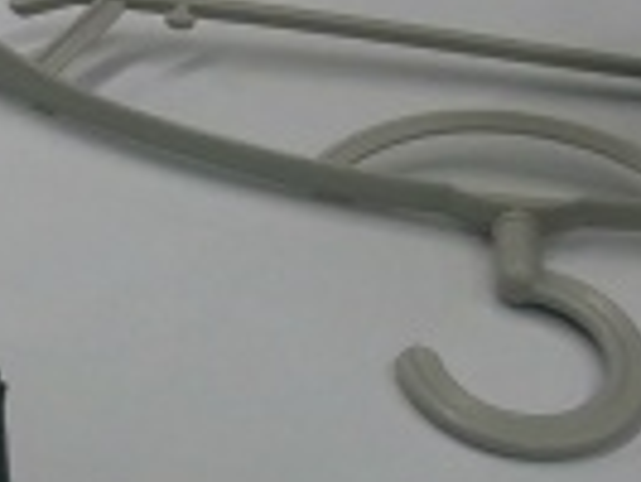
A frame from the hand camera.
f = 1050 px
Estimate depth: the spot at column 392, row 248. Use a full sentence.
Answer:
The camera sees the spot at column 392, row 248 at a depth of 30.5 cm.
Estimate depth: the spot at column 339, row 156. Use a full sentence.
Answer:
The camera sees the spot at column 339, row 156 at a depth of 32.5 cm.
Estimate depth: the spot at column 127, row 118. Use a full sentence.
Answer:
The camera sees the spot at column 127, row 118 at a depth of 33.4 cm.
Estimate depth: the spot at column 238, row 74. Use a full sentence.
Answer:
The camera sees the spot at column 238, row 74 at a depth of 38.2 cm.
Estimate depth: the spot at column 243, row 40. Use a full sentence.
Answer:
The camera sees the spot at column 243, row 40 at a depth of 40.2 cm.
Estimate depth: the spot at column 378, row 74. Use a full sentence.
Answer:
The camera sees the spot at column 378, row 74 at a depth of 38.8 cm.
